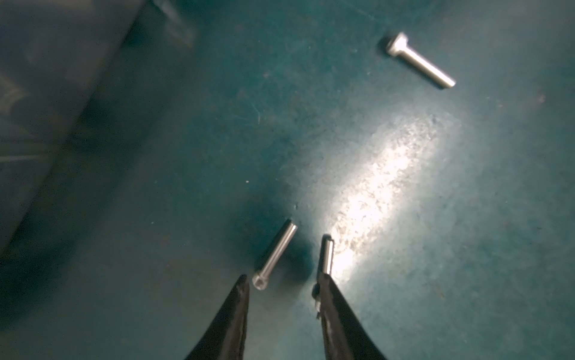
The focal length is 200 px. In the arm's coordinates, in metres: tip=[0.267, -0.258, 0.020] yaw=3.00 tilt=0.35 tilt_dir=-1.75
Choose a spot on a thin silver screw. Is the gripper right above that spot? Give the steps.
Thin silver screw: at (398, 48)
Where the gripper would land: (282, 273)
Gap right in the image ≈ 0.054 m
Gap up in the image ≈ 0.104 m
Image right, in the arm's axes = (cos(yaw), sin(yaw)) = (cos(3.00), sin(3.00)) = (-0.990, 0.141)
Image up, in the arm's axes = (-sin(yaw), cos(yaw)) = (-0.141, -0.990)
Move = gap right × image right + gap up × image up = 0.054 × (-0.990, 0.141) + 0.104 × (-0.141, -0.990) = (-0.068, -0.095) m
Goal = tip + move = (0.267, -0.258) + (-0.068, -0.095) = (0.199, -0.353) m
Distance to move = √((-0.068)² + (-0.095)²) = 0.117 m
Lined up (within 0.02 m)? 0.117 ≥ 0.02, so no
